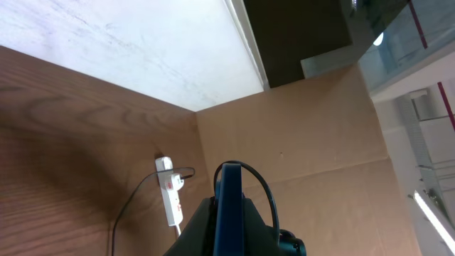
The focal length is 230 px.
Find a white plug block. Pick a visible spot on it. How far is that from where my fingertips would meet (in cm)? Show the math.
Where the fingertips would meet: pixel (226, 209), depth ≈ 9.5 cm
White plug block: pixel (163, 163), depth ≈ 70.6 cm
Forward = object depth − fingertip depth = 70.6 − 9.5 = 61.1 cm
Right of the fingertips ≈ -19.9 cm
Down from the fingertips ≈ 7.3 cm
Straight-line distance = √(forward² + right² + down²) = √(61.1² + (-19.9)² + 7.3²) = 64.7 cm
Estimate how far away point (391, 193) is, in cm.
88.3
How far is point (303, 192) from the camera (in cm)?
97.8
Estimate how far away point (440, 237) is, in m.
2.728
